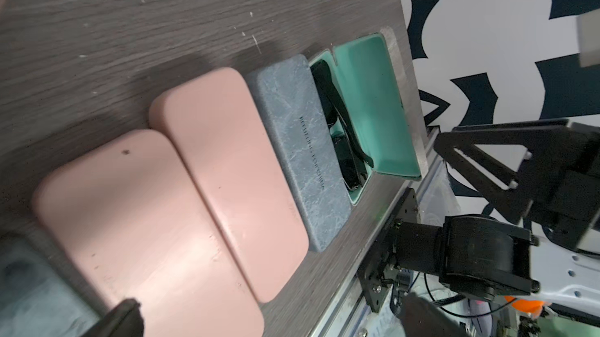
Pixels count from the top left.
* **the pink case @ 120,207 alignment move from the tool axis:** 7.4 cm left and 0.6 cm up.
* **remaining stroke from the jaw tips to the pink case @ 120,207:** 5.1 cm.
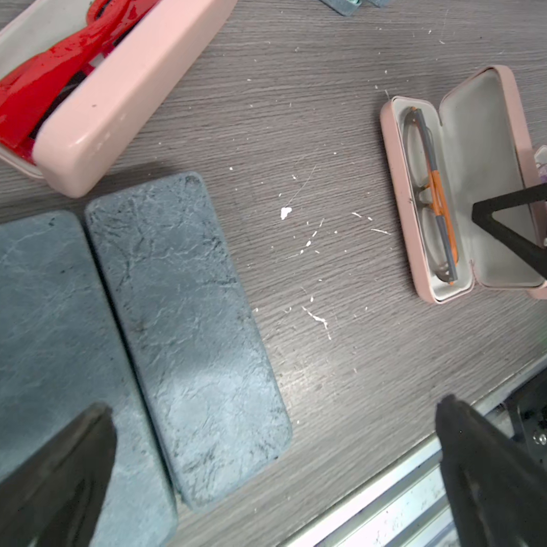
* **the pink case @ 478,127 alignment move from the tool axis:** 16.9 cm right and 3.3 cm up.
* **remaining stroke from the jaw tips to the pink case @ 478,127:** 22.1 cm.
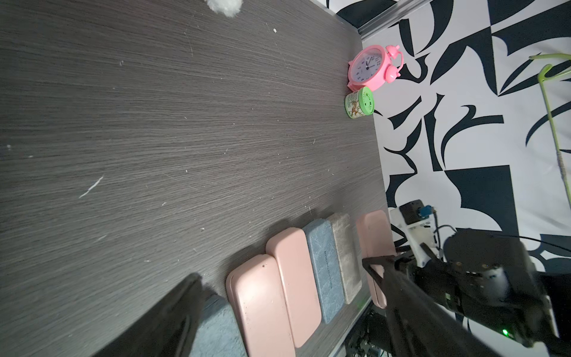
* **remaining stroke from the jaw tips to the pink case @ 286,247:** 16.3 cm.
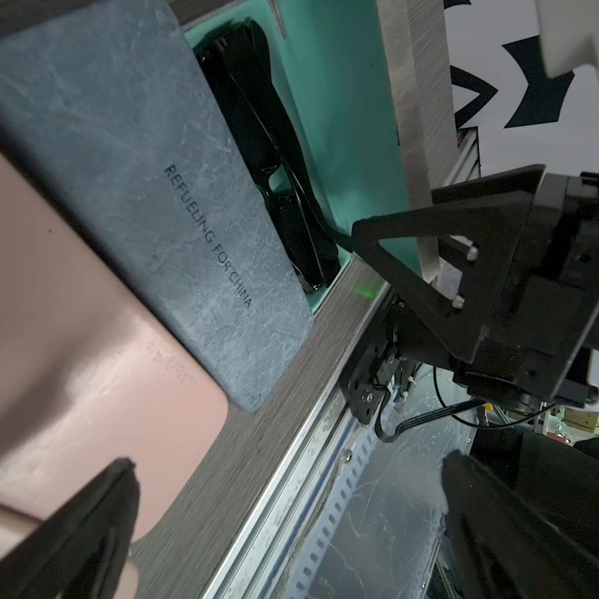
* **remaining stroke from the jaw tips to the grey lettered case @ 92,90:** 5.1 cm.
